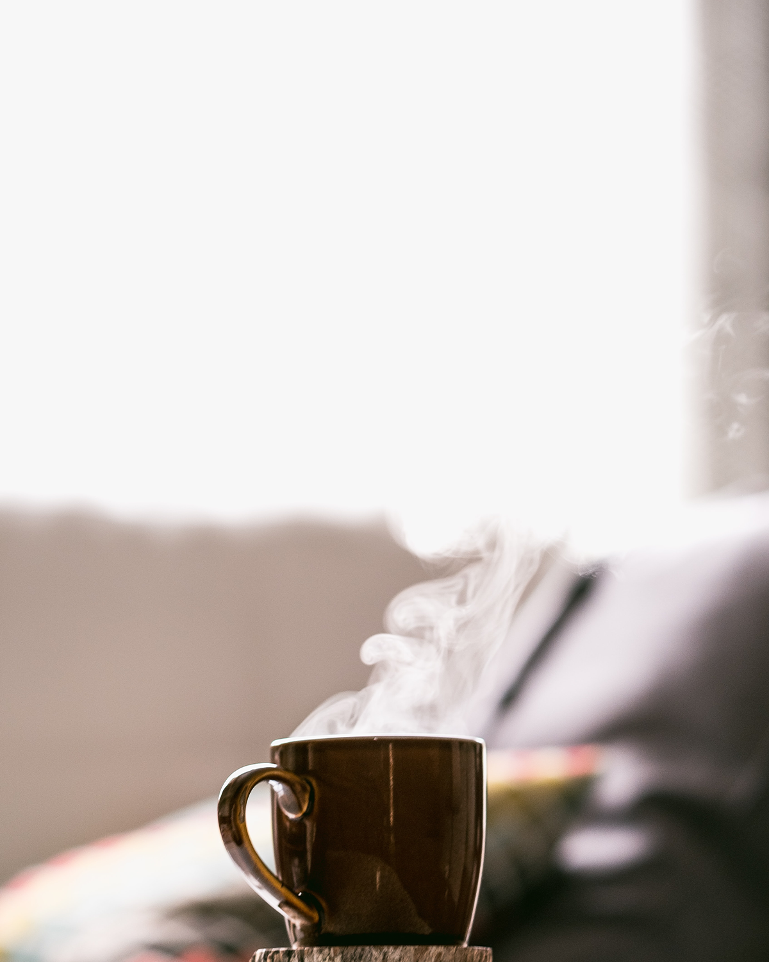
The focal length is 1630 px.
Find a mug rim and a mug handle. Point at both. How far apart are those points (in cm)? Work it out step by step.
Mug rim: at (378, 738), depth ≈ 70.1 cm
Mug handle: at (242, 844), depth ≈ 67.0 cm
Offset in the image plane ≈ 6.7 cm
Depth offset = 70.1 - 67.0 = 3.1 cm
Distance = √(offset in the image plane² + depth offset²) = √(6.7² + 3.1²) = 7.4 cm
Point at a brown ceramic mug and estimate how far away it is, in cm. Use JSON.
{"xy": [367, 837], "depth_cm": 69.3}
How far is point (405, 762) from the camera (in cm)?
70.2
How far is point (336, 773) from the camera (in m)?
0.70
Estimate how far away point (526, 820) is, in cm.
104.5
